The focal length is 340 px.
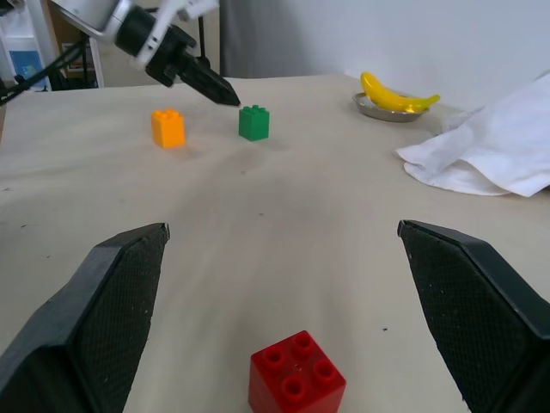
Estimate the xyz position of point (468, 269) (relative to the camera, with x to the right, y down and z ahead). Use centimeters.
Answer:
(4.2, 1.4, 7.0)

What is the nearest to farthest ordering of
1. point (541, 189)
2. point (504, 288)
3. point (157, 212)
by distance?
point (504, 288) < point (157, 212) < point (541, 189)

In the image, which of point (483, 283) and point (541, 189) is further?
point (541, 189)

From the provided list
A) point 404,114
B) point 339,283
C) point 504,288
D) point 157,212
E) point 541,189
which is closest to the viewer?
point 504,288

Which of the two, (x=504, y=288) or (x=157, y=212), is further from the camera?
(x=157, y=212)

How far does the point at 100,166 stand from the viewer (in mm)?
376

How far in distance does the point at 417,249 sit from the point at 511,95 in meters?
0.457

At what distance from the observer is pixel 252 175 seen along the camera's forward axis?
0.386 meters

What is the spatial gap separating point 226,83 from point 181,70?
5.3cm

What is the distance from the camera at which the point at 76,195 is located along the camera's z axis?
32.2 cm

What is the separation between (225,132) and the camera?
49.6cm

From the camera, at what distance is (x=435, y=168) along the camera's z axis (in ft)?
1.387

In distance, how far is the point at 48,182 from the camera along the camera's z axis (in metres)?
0.338

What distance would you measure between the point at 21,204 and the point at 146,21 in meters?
0.214

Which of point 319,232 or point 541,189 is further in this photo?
point 541,189

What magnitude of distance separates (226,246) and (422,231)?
196 millimetres

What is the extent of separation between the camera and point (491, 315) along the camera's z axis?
0.064 m

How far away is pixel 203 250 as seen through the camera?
0.264m

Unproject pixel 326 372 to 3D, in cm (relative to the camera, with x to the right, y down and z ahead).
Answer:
(2.5, 7.3, 14.5)

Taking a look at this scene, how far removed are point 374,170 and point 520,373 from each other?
0.380 metres

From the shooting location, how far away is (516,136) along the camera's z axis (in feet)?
1.300

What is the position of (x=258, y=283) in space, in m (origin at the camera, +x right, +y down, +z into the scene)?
(-0.008, 0.056, 0.238)
